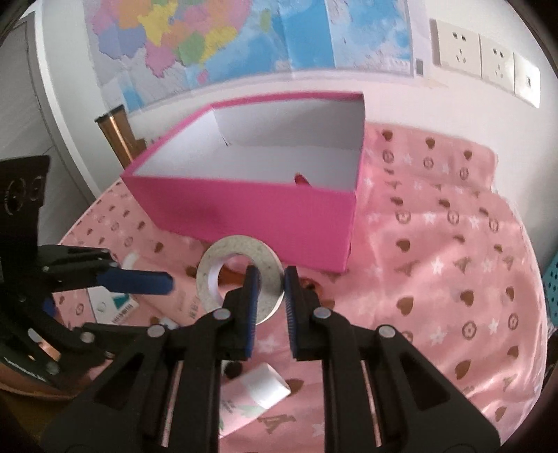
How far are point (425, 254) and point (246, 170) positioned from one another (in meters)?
0.29

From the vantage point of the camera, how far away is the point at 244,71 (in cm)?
33.9

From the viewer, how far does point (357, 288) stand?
178mm

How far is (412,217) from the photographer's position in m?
0.22

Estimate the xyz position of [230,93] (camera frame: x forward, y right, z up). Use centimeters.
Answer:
(38.3, -8.3, 26.0)

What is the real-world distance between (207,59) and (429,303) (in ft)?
1.74

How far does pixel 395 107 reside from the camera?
0.28 metres

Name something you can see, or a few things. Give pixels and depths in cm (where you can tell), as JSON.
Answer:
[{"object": "map", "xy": [244, 42], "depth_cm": 29.1}, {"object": "pink cloth", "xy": [436, 265], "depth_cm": 17.0}, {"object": "tape roll", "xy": [241, 279]}]

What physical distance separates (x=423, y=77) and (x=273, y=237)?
1.120 ft

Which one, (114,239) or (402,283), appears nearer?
(402,283)

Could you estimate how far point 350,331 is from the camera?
6.6 centimetres

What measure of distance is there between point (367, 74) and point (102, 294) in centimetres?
50.7

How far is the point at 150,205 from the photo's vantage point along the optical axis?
0.833 ft

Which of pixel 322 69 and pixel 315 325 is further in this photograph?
pixel 322 69

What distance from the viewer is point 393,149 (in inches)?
11.94

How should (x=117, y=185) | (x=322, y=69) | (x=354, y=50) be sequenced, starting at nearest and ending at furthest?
1. (x=354, y=50)
2. (x=322, y=69)
3. (x=117, y=185)

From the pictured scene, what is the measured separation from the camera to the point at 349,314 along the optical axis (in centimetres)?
16.5

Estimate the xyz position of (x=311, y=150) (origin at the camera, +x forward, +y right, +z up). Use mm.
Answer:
(361, 71, 121)
